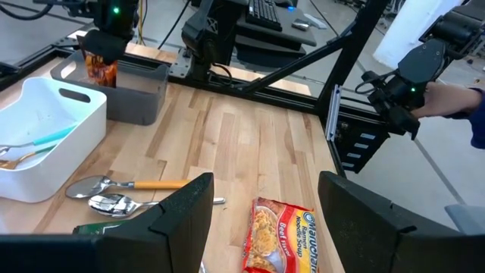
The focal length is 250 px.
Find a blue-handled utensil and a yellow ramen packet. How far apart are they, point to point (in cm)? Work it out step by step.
Blue-handled utensil: pixel (46, 137), depth ≈ 40.2 cm
Yellow ramen packet: pixel (280, 245), depth ≈ 34.6 cm
Offset across the image ≈ 40.9 cm
Depth offset = 40.2 - 34.6 = 5.6 cm
Distance = √(offset across the image² + depth offset²) = √(40.9² + 5.6²) = 41.3 cm
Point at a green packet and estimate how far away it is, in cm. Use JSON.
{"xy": [92, 228], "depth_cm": 31.2}
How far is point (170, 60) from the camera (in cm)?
75.0
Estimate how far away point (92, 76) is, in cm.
52.6
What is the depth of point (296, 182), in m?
0.50
